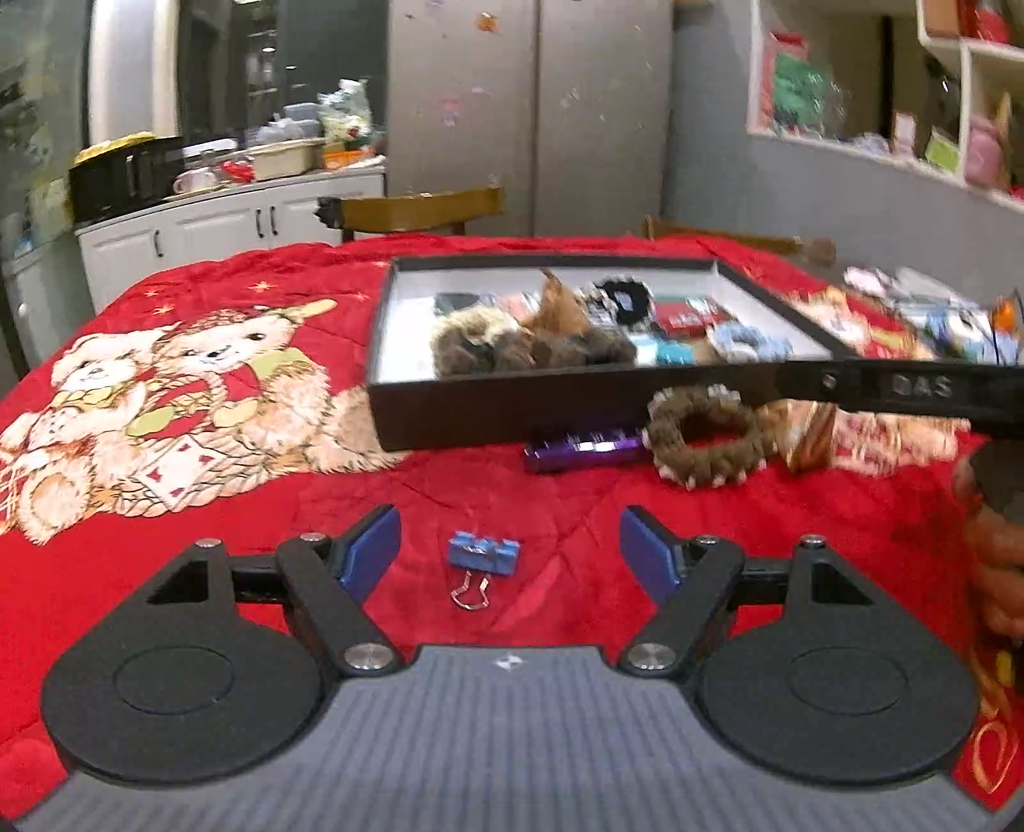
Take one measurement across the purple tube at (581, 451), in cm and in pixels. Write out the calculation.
Physical span ≈ 6.0 cm
Edge pixels: (525, 458), (643, 444)
Span in the image = √((643 − 525)² + (458 − 444)²) = 119 px
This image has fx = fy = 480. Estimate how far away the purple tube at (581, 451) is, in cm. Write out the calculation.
Distance from the camera = focal length × physical span / span in the image = 480 × 6.0 / 119 = 24.2 cm
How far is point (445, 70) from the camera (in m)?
1.136
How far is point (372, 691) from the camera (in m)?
0.051
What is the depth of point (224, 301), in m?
0.427
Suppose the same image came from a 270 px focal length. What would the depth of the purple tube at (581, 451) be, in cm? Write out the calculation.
Distance from the camera = focal length × physical span / span in the image = 270 × 6.0 / 119 = 13.6 cm
